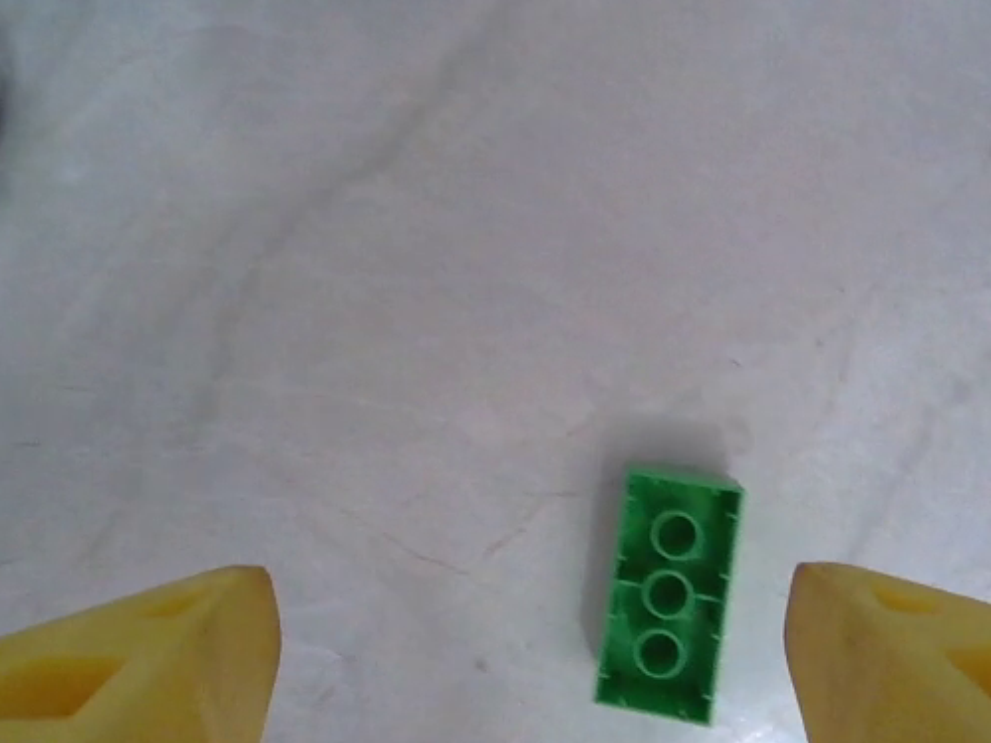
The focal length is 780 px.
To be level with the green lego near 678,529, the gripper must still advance 3.8in.
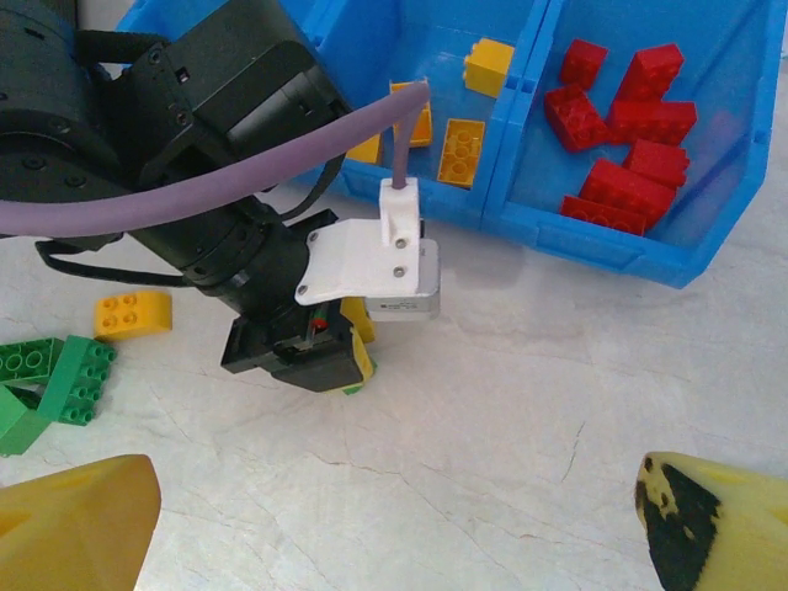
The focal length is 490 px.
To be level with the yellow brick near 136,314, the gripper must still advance 10.5in.
